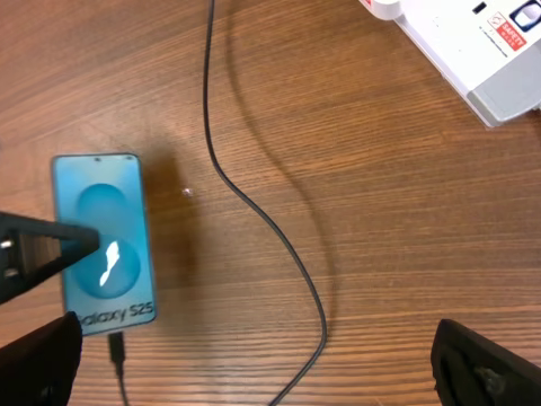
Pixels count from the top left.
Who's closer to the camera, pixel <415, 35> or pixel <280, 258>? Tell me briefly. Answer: Pixel <415, 35> sits closer.
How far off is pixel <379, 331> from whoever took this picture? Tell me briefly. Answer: 292 millimeters.
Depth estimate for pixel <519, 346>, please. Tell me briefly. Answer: I'd say 264 millimeters.
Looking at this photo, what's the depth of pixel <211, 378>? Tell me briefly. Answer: It's about 338 millimeters away.
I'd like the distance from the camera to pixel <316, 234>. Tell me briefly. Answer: I'd say 304 millimeters.
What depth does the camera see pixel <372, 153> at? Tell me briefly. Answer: Depth: 288 millimeters.
